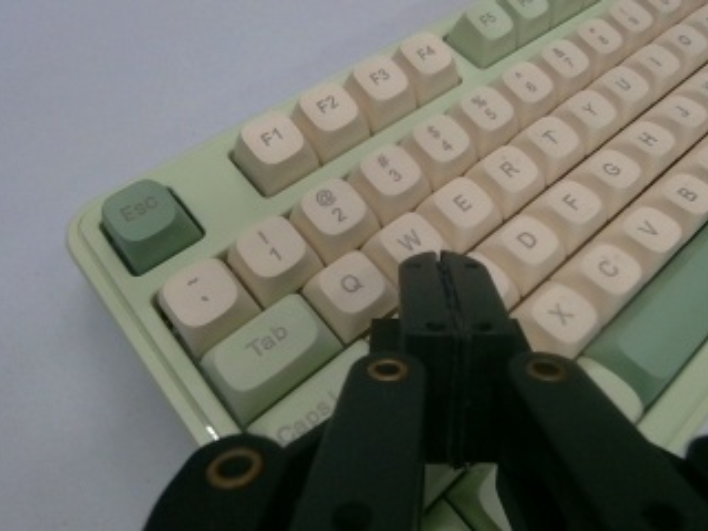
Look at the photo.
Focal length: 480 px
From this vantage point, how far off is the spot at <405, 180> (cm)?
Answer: Maybe 12.7 cm.
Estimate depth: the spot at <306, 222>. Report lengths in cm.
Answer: 12.1 cm from the camera.
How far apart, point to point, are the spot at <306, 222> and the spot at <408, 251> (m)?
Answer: It comes to 0.026 m.
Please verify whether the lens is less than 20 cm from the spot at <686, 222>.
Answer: Yes
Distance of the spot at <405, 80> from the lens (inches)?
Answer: Looks like 5.6 in.
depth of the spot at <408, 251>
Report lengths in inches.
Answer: Approximately 4.7 in.
